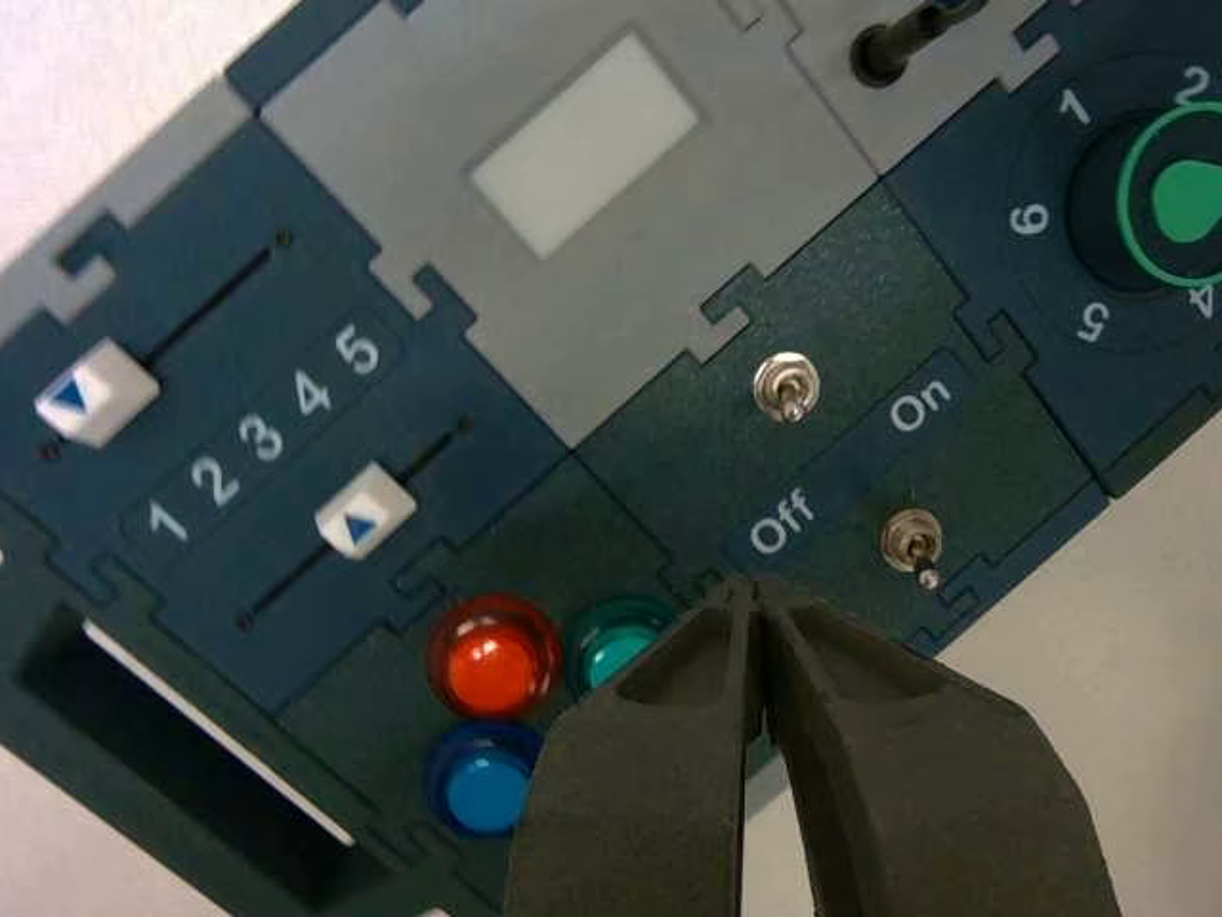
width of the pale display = 2.6 cm.
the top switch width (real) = 1.6 cm.
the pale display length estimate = 4.9 cm.
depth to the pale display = 18.7 cm.
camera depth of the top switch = 20.2 cm.
